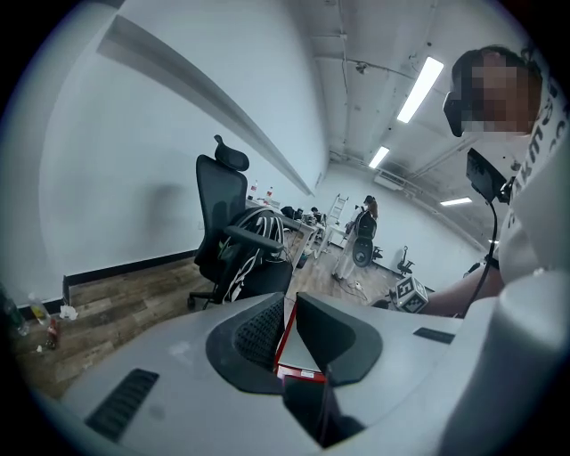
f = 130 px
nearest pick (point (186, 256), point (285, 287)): Point (285, 287)
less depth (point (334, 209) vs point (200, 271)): Point (200, 271)
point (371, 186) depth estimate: 14.4 ft
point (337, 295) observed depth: 5.6 ft
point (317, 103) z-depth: 6.3 ft
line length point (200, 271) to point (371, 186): 17.8 ft
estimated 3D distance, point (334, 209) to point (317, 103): 11.7 ft
